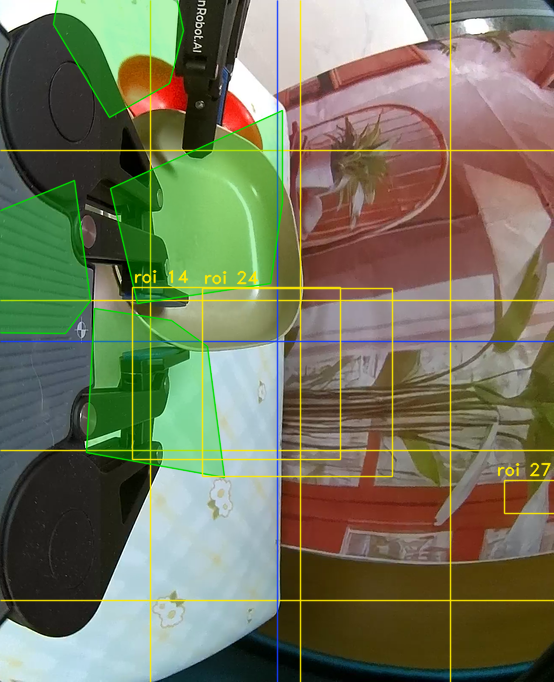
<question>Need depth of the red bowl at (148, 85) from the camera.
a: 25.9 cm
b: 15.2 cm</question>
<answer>a</answer>
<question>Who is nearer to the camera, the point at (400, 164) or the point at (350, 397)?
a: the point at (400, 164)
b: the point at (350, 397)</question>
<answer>b</answer>
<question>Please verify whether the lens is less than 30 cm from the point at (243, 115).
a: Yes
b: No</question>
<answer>b</answer>
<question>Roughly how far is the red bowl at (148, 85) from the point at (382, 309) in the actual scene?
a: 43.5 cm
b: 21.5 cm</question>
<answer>a</answer>
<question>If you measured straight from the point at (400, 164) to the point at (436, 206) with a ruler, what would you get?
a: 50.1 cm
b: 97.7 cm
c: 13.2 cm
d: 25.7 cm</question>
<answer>c</answer>
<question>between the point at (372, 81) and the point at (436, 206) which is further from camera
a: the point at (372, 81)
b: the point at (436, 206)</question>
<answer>a</answer>
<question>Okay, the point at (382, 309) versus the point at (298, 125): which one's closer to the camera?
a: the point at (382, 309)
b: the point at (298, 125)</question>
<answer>a</answer>
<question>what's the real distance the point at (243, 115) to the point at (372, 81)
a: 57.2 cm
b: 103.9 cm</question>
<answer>a</answer>
